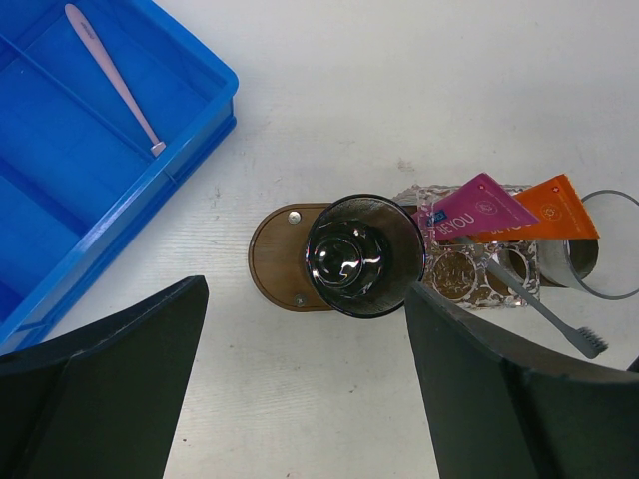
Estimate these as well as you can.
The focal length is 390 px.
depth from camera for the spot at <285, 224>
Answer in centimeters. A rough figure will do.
The distance from the camera to the spot at <285, 224> is 36 cm.

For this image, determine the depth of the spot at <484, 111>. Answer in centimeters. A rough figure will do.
The distance from the camera to the spot at <484, 111> is 43 cm.

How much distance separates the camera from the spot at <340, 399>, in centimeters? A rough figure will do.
Looking through the camera, the spot at <340, 399> is about 38 cm away.

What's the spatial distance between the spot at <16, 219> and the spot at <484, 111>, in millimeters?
In the real scene, the spot at <16, 219> and the spot at <484, 111> are separated by 479 mm, point to point.

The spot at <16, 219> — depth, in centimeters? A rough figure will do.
Along the camera's viewing axis, the spot at <16, 219> is 34 cm out.

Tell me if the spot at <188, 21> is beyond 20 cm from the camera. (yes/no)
Yes.

